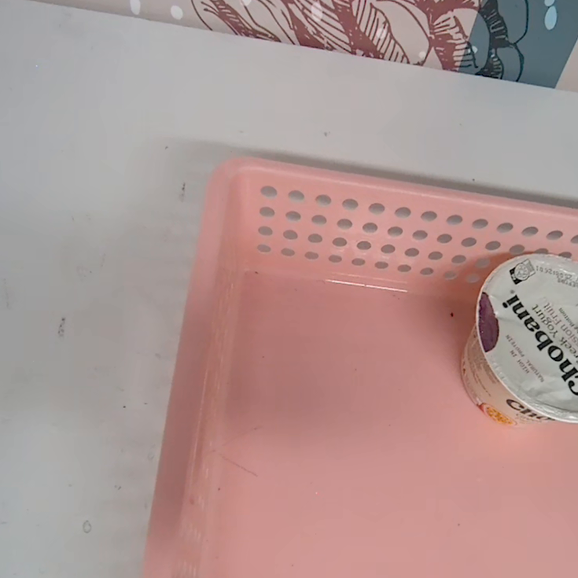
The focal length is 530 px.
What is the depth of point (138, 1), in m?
0.41
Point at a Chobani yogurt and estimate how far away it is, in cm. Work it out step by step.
Location: (554, 345)
Opposite edges: (551, 255), (551, 421)
Size in pixels = 421 - 255 = 166 px
True size: about 9.3 cm
Distance = focal length * true size / size in pixels = 530 * 9.3 / 166 = 29.7 cm
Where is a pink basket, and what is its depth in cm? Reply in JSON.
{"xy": [391, 551], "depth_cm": 28.8}
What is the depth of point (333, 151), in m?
0.39
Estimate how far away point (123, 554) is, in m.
0.27
